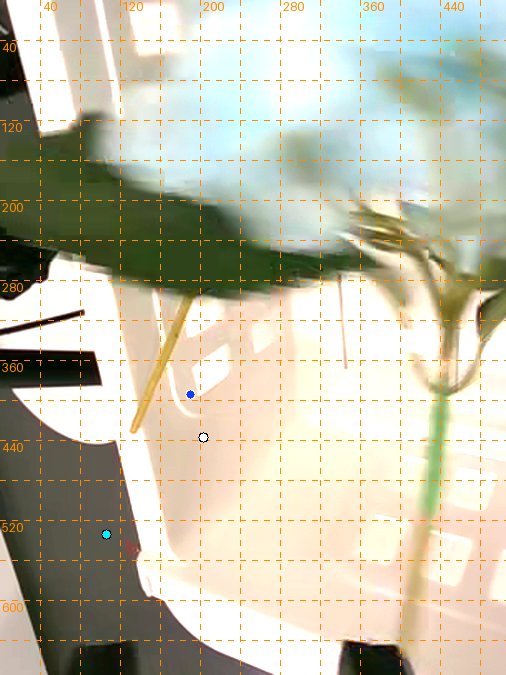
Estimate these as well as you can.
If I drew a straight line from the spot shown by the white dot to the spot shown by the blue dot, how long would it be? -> ~0.8 inches
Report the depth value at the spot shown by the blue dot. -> ~9.8 inches
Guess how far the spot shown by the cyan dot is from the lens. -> ~75.1 inches
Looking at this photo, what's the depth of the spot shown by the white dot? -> ~10.2 inches
